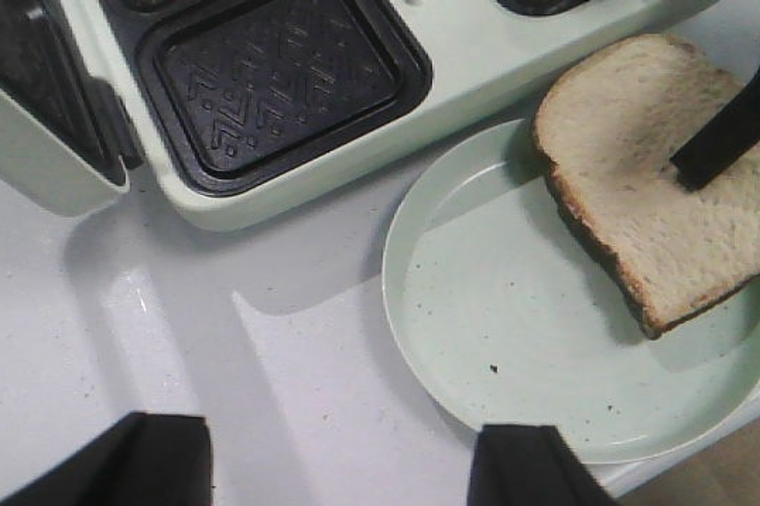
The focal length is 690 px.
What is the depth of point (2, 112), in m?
0.23
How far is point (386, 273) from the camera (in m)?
0.34
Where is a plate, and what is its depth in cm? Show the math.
Location: (516, 331)
Opposite edges: (397, 213), (729, 414)
Size in pixels = √((729 - 397)² + (414 - 213)²) = 388 px
Actual size ≈ 17.8 cm
Distance from the camera = focal length · actual size / size in pixels = 690 · 17.8 / 388 = 31.7 cm
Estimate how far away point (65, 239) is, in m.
0.40
